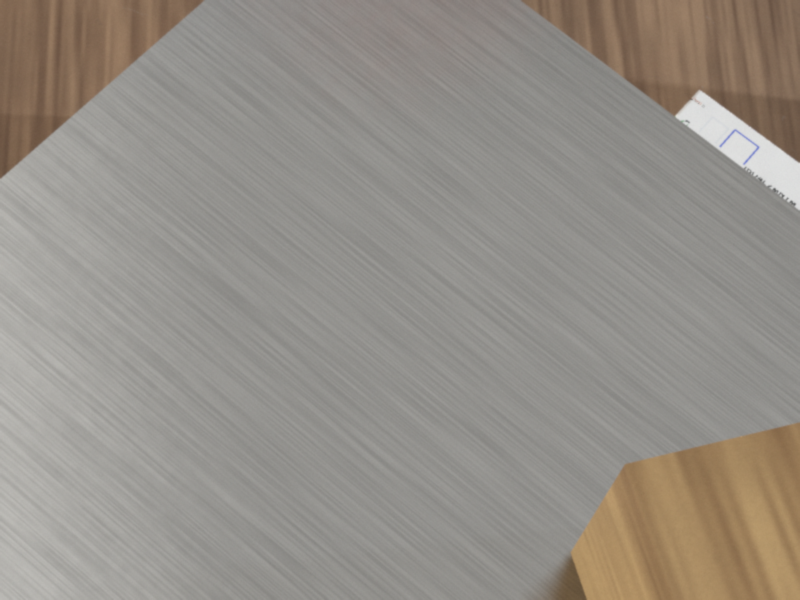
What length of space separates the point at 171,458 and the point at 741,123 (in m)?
0.29

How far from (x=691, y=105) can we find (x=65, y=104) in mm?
241

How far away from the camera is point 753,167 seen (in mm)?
623

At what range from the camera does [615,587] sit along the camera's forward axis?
37.9cm

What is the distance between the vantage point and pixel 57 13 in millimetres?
759

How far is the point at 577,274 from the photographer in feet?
1.41

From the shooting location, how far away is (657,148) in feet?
1.47

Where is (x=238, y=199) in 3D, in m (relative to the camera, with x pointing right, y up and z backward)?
(-0.034, 0.021, -0.428)

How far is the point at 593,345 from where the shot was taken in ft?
1.39

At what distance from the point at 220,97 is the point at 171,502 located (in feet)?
0.31

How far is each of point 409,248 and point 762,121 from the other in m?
0.38

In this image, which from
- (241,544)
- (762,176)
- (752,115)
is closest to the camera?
(241,544)

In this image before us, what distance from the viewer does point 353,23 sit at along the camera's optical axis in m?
0.45

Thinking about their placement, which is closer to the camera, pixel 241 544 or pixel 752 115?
pixel 241 544

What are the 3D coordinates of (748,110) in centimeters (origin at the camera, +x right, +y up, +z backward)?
(13.4, 7.3, -78.1)

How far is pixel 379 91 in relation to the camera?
445mm

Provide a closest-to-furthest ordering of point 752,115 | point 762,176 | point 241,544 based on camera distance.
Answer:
point 241,544
point 762,176
point 752,115

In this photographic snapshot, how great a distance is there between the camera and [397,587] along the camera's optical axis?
15.50 inches

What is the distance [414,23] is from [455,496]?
113mm

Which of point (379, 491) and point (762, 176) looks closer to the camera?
point (379, 491)

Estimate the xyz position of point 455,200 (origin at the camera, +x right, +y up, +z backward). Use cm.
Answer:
(1.2, 2.1, -43.5)

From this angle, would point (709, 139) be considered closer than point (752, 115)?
Yes

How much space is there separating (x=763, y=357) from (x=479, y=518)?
0.07 meters
